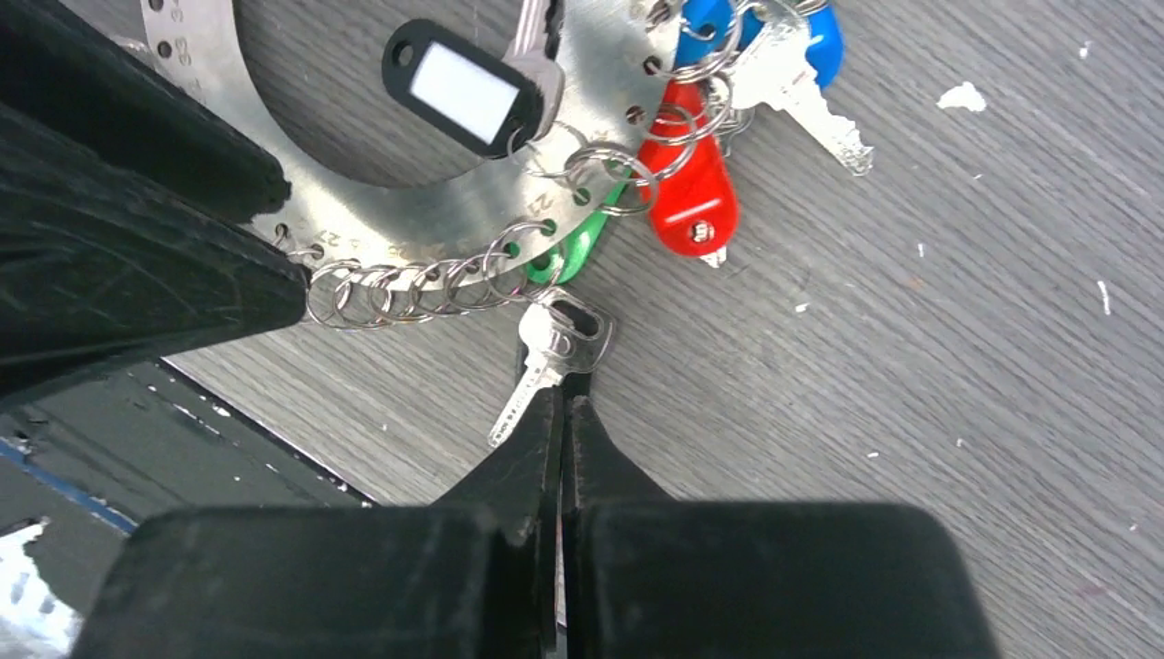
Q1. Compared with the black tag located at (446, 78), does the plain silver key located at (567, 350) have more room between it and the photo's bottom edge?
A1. no

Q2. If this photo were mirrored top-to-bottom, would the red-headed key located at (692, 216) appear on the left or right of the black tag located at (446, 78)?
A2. right

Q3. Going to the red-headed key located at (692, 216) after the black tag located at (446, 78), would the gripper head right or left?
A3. right

